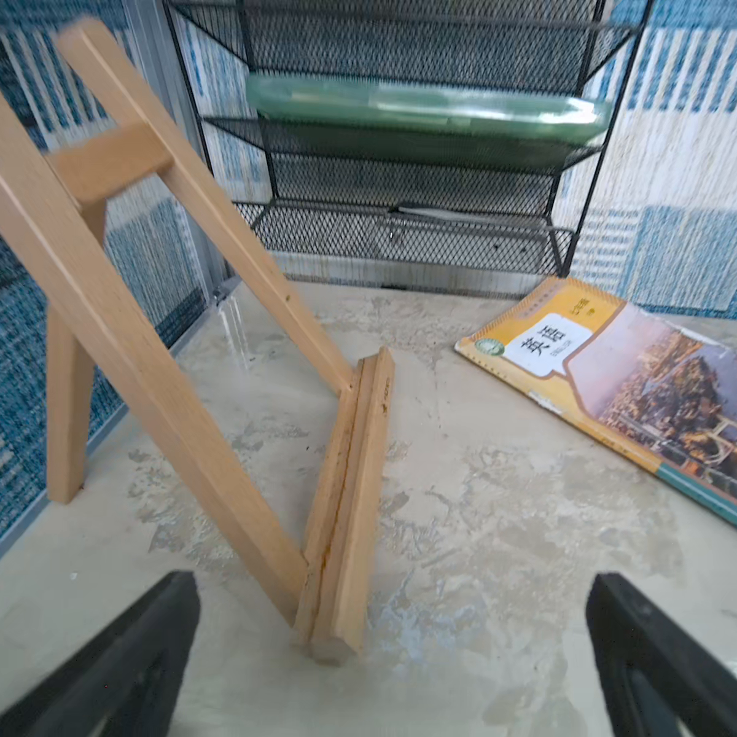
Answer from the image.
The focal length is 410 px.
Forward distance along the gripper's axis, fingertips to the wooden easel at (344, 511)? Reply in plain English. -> About 9.9cm.
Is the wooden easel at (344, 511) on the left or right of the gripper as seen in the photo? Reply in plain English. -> That's left.
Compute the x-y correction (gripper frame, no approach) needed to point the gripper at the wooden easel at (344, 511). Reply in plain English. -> Move the gripper 2.8cm to the left and 7.9cm down.
